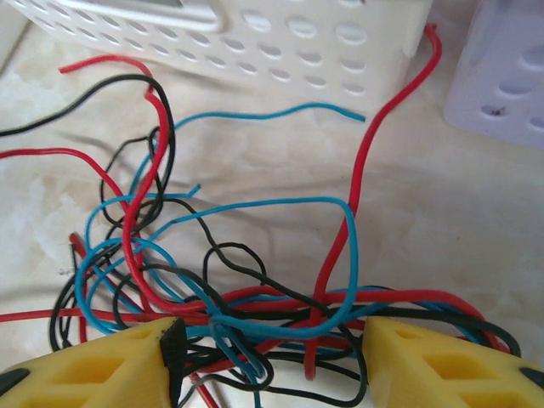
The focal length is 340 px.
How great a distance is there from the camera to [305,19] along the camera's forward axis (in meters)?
0.090

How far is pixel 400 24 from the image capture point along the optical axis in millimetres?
81

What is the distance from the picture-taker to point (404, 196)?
13.2 centimetres

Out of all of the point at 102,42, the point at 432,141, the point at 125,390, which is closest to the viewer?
the point at 125,390

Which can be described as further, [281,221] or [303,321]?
[281,221]

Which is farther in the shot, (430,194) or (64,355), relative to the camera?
(430,194)

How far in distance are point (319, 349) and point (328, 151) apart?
7.9 centimetres

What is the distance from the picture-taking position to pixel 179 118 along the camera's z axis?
0.164 meters

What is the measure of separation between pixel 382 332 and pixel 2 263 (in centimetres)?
18.7

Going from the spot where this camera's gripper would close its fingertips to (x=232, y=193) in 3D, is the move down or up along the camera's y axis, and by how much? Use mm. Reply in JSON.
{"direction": "up", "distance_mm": 42}

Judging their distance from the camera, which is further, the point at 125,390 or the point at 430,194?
the point at 430,194

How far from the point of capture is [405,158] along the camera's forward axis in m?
0.135

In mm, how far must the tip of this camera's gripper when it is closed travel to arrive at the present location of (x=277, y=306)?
21

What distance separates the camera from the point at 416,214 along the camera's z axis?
0.425 feet

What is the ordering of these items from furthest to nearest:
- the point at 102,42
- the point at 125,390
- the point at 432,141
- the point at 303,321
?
1. the point at 102,42
2. the point at 432,141
3. the point at 303,321
4. the point at 125,390

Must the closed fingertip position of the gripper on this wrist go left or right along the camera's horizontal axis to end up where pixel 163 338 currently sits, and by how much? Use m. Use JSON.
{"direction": "left", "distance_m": 0.026}

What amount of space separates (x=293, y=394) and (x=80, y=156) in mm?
148

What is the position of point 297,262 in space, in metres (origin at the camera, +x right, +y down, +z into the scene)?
(0.010, 0.022, 0.136)

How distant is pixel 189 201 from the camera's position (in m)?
0.153

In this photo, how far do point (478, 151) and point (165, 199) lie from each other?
0.133 meters

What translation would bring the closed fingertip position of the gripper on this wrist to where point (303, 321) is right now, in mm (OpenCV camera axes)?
(10, 2, 17)

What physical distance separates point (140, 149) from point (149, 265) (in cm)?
6.2

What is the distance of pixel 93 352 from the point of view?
0.072 m

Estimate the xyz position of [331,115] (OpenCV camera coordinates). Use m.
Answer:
(0.026, -0.041, 0.146)

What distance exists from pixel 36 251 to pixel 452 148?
0.198 metres

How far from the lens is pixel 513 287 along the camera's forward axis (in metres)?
0.117

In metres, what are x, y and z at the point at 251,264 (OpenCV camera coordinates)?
(-0.009, 0.024, 0.140)
